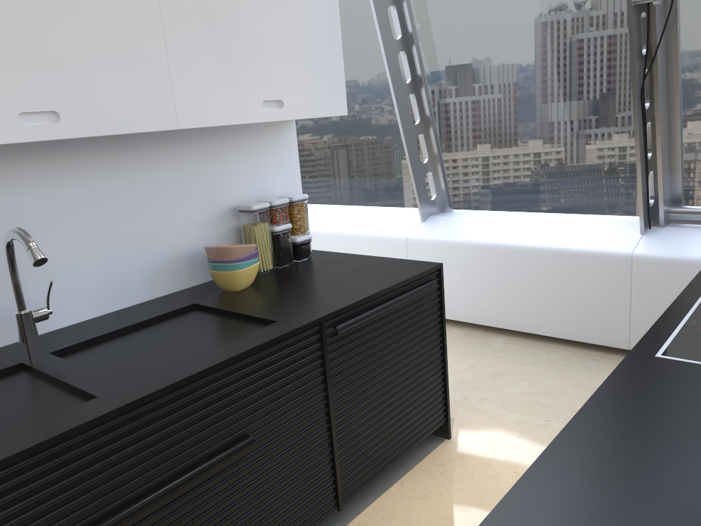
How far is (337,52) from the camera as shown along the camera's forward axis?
2721mm

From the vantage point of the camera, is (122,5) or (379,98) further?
(379,98)

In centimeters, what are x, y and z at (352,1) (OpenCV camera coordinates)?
(1, -185, 429)

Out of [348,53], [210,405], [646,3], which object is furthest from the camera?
[348,53]

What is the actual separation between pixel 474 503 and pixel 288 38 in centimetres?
201

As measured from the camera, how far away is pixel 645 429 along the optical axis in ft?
4.02

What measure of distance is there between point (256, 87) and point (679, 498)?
6.48 ft

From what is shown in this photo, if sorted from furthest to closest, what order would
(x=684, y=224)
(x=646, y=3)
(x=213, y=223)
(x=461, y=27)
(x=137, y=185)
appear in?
(x=461, y=27)
(x=684, y=224)
(x=646, y=3)
(x=213, y=223)
(x=137, y=185)

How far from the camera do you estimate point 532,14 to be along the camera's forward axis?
3.60 meters

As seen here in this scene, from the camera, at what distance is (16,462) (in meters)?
1.36

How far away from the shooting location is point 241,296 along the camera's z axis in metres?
2.41

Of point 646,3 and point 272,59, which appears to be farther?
point 646,3

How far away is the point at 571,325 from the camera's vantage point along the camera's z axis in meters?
3.75

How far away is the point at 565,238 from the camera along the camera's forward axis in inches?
148

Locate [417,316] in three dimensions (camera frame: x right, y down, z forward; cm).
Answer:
(29, 23, 257)

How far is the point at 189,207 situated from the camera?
8.52 feet

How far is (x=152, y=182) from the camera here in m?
2.45

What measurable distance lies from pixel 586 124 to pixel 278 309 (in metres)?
2.51

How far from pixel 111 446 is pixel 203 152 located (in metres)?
1.45

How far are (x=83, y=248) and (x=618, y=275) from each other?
2.82 m

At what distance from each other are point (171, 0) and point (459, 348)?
2.69 meters

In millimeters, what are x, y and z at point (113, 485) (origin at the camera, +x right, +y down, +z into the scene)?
(-604, 567, 1546)
